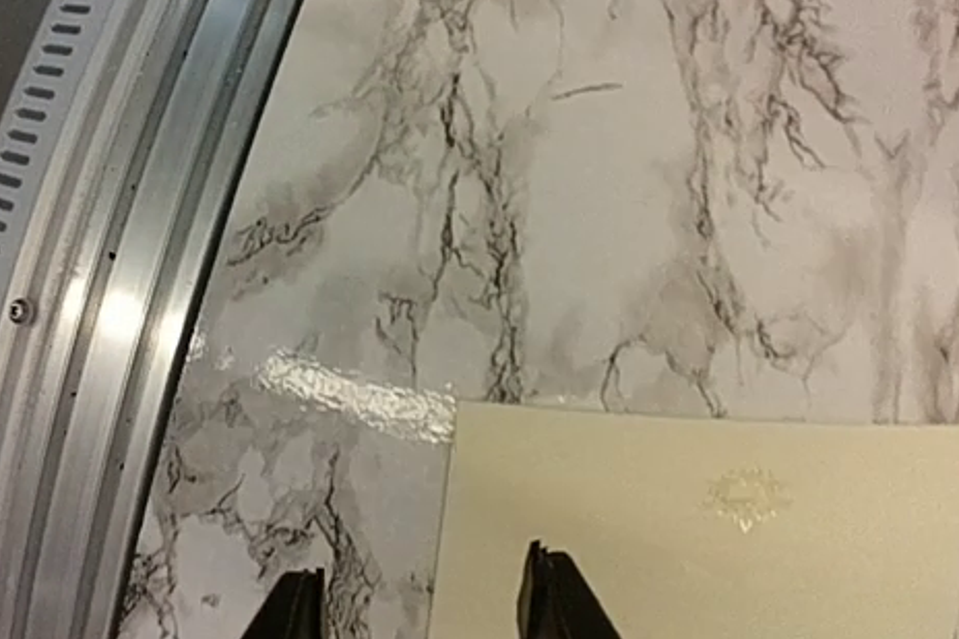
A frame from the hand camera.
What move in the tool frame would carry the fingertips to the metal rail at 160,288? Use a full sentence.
Move the gripper 9.3 cm to the left, 4.6 cm down and 17.2 cm forward.
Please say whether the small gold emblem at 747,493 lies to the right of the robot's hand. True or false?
true
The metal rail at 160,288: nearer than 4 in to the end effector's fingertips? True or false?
false
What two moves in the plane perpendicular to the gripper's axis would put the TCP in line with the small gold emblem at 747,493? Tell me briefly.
Shift 12.5 cm to the right and 9.2 cm down.
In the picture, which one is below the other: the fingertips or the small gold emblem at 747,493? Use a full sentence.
In the picture, the fingertips are below the small gold emblem at 747,493.
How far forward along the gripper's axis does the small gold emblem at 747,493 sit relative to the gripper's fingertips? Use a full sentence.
Depth-wise, along the approach, the small gold emblem at 747,493 lies in front of the fingers by 10.1 cm.
